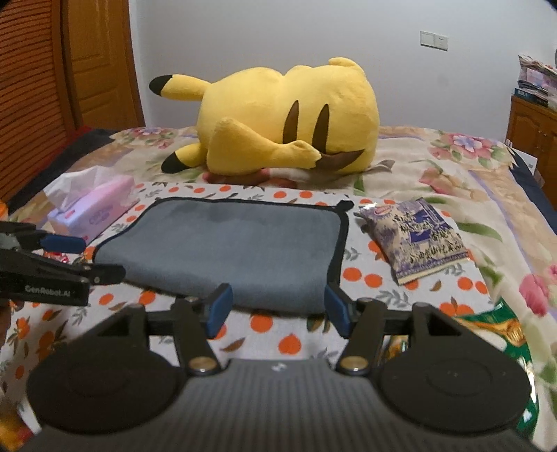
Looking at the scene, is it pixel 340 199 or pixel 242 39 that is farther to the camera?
pixel 242 39

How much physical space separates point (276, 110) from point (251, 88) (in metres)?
0.072

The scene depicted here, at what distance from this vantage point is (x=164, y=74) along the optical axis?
145.5 centimetres

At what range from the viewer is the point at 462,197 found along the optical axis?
1.406 ft

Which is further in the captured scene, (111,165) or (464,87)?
(464,87)

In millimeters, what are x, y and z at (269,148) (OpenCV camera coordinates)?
(-16, -133, 424)

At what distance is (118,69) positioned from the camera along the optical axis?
1267 millimetres

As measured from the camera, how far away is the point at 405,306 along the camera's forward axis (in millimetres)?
227

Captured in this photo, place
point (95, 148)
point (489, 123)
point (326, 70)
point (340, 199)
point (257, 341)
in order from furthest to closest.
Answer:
1. point (489, 123)
2. point (95, 148)
3. point (326, 70)
4. point (340, 199)
5. point (257, 341)

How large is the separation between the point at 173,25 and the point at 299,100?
1550 millimetres

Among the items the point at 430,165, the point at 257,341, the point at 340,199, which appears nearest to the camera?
the point at 257,341

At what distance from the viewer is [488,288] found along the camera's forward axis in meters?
0.233

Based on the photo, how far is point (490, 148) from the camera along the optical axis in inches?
22.95

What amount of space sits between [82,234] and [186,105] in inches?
61.38

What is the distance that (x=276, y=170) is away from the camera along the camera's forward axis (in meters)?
0.512

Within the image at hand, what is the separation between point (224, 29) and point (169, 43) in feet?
1.385

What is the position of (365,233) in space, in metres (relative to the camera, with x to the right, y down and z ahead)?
(0.112, 0.008, 0.326)

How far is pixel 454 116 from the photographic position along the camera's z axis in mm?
1198

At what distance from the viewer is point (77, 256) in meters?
0.303

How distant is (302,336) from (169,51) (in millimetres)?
1885

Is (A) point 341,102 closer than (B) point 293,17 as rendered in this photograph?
Yes

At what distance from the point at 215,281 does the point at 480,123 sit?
1.749 meters

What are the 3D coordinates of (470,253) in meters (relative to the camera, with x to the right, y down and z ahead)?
(0.257, 0.036, 0.278)
